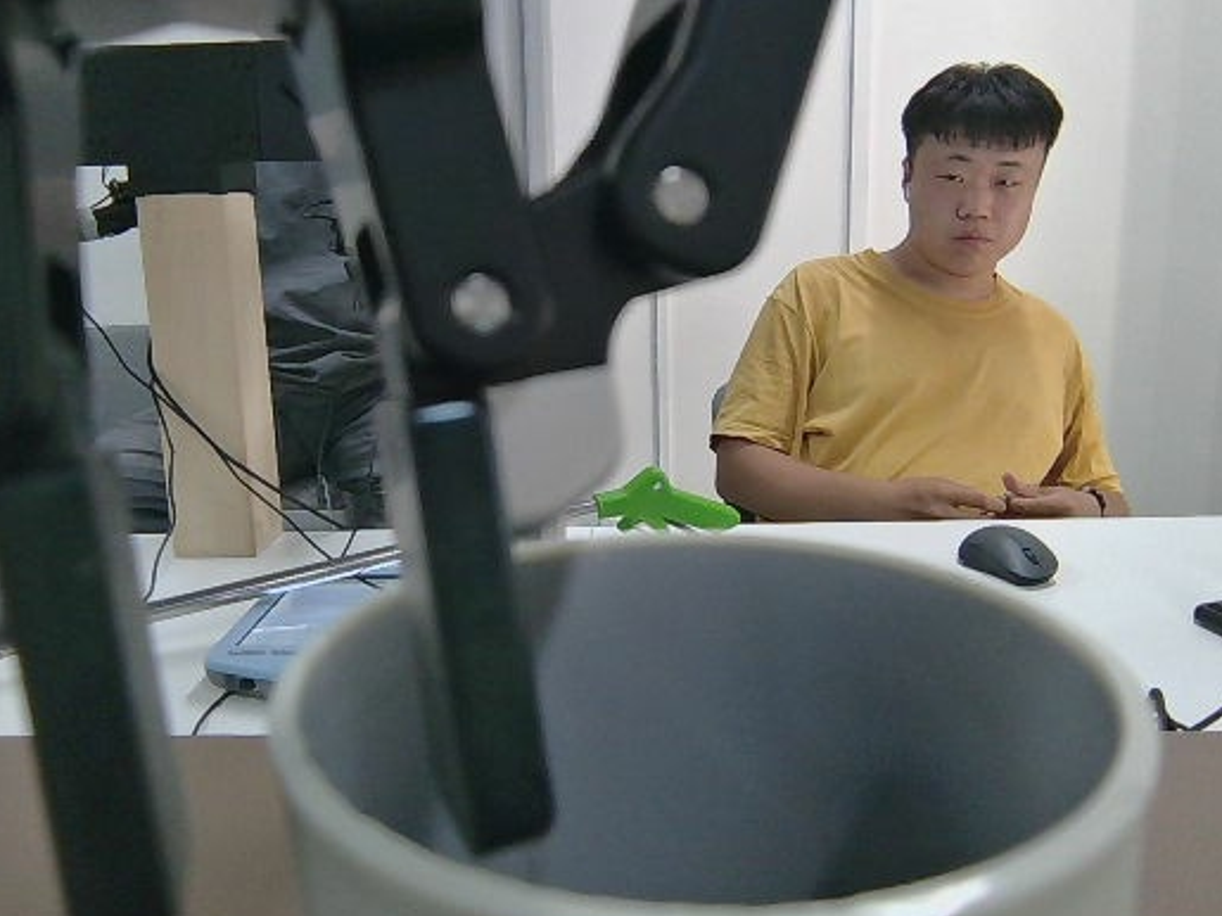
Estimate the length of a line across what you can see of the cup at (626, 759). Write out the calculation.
Physical size ≈ 8.0 cm
Endpoints: (274, 759), (1159, 759)
Size in pixels = 1159 - 274 = 885 px
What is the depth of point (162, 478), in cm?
136.9
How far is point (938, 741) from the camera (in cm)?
13.5
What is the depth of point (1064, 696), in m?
0.12
